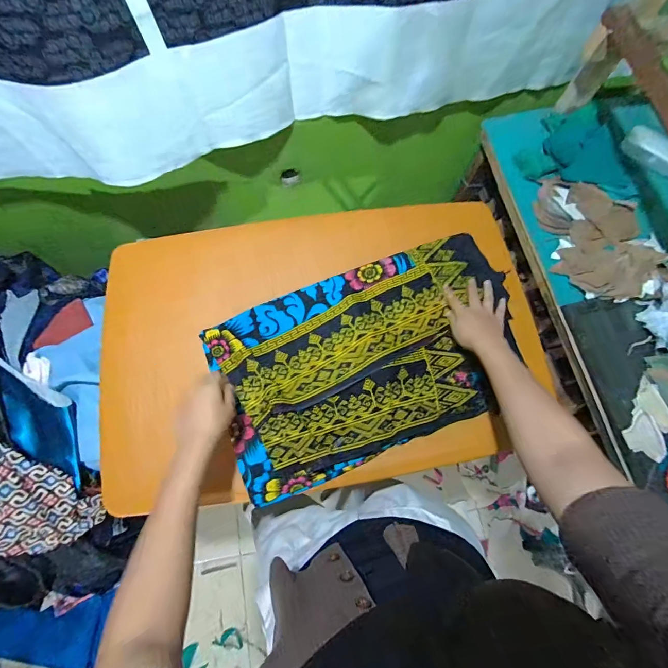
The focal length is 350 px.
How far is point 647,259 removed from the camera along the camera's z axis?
0.731 m

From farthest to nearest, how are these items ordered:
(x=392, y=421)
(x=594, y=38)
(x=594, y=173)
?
(x=594, y=173), (x=594, y=38), (x=392, y=421)

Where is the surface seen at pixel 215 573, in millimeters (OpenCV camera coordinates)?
(-373, 755, 1111)

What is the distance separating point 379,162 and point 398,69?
29.8 centimetres

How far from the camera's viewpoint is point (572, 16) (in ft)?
2.374

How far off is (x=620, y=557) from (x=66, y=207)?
1.402 m

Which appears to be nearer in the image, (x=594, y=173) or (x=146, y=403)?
(x=146, y=403)

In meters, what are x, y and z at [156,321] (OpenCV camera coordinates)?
(-0.308, -0.021, 0.613)

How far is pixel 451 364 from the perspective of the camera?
59.5 cm

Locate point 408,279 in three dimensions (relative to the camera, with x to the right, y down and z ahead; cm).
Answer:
(13.2, -9.7, 63.2)

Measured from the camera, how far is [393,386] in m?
0.569

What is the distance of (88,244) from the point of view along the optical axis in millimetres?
1136

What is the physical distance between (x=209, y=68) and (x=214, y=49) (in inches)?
1.34

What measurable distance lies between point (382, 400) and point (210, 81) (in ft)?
2.258

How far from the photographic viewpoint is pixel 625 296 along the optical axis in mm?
728

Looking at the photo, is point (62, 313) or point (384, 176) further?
point (384, 176)

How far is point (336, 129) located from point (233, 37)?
404 millimetres

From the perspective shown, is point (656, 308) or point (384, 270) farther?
point (656, 308)

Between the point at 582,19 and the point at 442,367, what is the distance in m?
0.779

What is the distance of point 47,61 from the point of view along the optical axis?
1.799ft

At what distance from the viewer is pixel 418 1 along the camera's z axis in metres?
0.637

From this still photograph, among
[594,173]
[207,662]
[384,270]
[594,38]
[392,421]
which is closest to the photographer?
[392,421]

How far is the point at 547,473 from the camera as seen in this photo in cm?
36.4
